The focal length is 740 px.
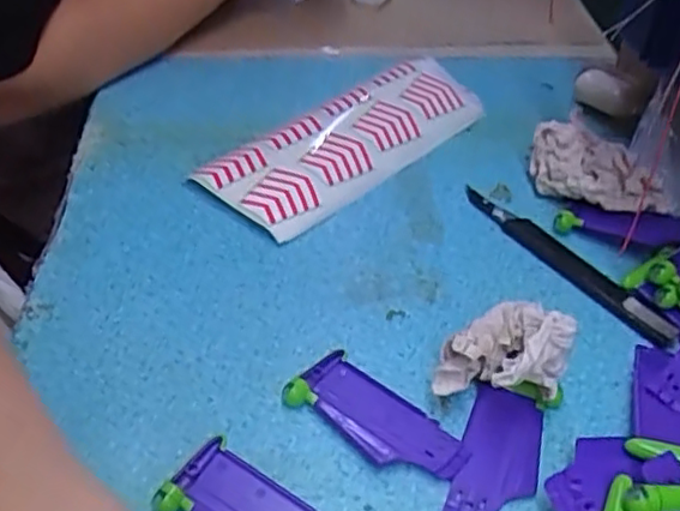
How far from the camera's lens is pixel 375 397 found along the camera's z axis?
0.374m

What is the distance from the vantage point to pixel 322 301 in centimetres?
42.5

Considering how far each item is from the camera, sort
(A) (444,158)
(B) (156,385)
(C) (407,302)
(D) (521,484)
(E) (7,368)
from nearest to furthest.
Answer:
(E) (7,368) → (D) (521,484) → (B) (156,385) → (C) (407,302) → (A) (444,158)

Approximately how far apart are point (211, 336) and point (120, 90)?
265 mm

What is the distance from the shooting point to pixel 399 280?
0.439m

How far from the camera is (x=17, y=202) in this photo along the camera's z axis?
0.672m

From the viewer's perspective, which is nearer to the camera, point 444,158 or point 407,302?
point 407,302

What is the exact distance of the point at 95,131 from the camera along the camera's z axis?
53.2cm

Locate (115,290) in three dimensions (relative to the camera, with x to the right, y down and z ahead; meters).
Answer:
(-0.129, 0.020, 0.426)

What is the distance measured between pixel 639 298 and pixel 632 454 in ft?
0.366

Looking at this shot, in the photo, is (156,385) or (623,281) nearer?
(156,385)

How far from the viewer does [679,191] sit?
466 mm

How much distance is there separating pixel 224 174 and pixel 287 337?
0.452ft

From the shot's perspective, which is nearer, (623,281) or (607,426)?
(607,426)

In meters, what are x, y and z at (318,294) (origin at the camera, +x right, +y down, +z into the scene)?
(-0.012, 0.022, 0.428)

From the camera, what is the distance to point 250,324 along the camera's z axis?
41.2 centimetres

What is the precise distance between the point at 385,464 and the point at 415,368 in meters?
0.062

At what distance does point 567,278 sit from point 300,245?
0.162 meters

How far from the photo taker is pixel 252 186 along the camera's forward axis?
0.482 m

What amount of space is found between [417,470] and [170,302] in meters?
0.169

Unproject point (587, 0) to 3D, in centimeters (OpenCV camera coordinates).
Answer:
(21.8, -22.4, 65.4)

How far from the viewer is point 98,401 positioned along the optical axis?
37.0 cm

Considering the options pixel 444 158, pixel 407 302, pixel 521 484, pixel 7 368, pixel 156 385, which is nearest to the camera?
pixel 7 368
